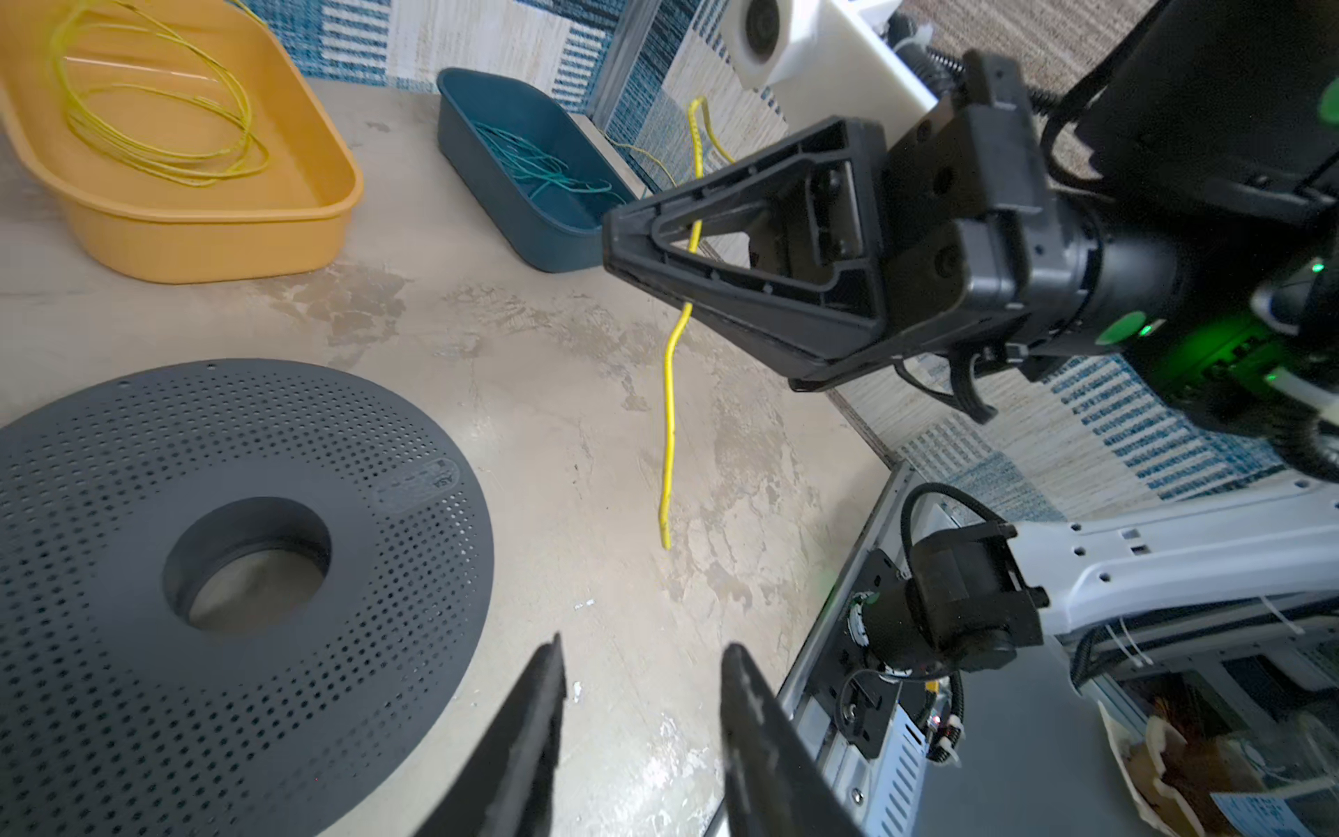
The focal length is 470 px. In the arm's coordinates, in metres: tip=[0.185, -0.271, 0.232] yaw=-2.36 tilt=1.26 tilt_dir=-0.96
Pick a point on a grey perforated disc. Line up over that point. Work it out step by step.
Grey perforated disc: pixel (169, 727)
Where the gripper would land: (431, 797)
Error right in the image ≈ -0.102 m
Error up in the image ≈ 0.008 m
Image right, in the arm's axes = (cos(yaw), sin(yaw)) = (cos(-2.36), sin(-2.36)) = (-0.710, -0.704)
Image up, in the arm's axes = (-sin(yaw), cos(yaw)) = (0.704, -0.710)
Move = error right × image right + error up × image up = -0.102 × (-0.710, -0.704) + 0.008 × (0.704, -0.710) = (0.078, 0.066) m
Goal = tip + move = (0.185, -0.271) + (0.078, 0.066) = (0.263, -0.205) m
Length of the move = √(0.078² + 0.066²) = 0.102 m
Lined up before moving (within 0.02 m)? 0.102 ≥ 0.02, so no
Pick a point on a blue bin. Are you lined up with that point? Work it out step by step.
Blue bin: pixel (551, 228)
Where the gripper would land: (431, 797)
Error right in the image ≈ -0.018 m (measured parallel to the ground, though from here the point appears right of the landing spot)
Error up in the image ≈ 0.397 m
Image right, in the arm's axes = (cos(yaw), sin(yaw)) = (cos(-2.36), sin(-2.36)) = (-0.710, -0.704)
Image up, in the arm's axes = (-sin(yaw), cos(yaw)) = (0.704, -0.710)
Move = error right × image right + error up × image up = -0.018 × (-0.710, -0.704) + 0.397 × (0.704, -0.710) = (0.292, -0.269) m
Goal = tip + move = (0.185, -0.271) + (0.292, -0.269) = (0.477, -0.540) m
Length of the move = √(0.292² + (-0.269)²) = 0.397 m
Lined up (within 0.02 m)? 0.397 ≥ 0.02, so no
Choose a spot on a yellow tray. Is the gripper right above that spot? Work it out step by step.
Yellow tray: pixel (262, 224)
Where the gripper would land: (431, 797)
Error right in the image ≈ -0.190 m
Error up in the image ≈ 0.257 m
Image right, in the arm's axes = (cos(yaw), sin(yaw)) = (cos(-2.36), sin(-2.36)) = (-0.710, -0.704)
Image up, in the arm's axes = (-sin(yaw), cos(yaw)) = (0.704, -0.710)
Move = error right × image right + error up × image up = -0.190 × (-0.710, -0.704) + 0.257 × (0.704, -0.710) = (0.316, -0.049) m
Goal = tip + move = (0.185, -0.271) + (0.316, -0.049) = (0.501, -0.320) m
Length of the move = √(0.316² + (-0.049)²) = 0.320 m
Lined up (within 0.02 m)? 0.320 ≥ 0.02, so no
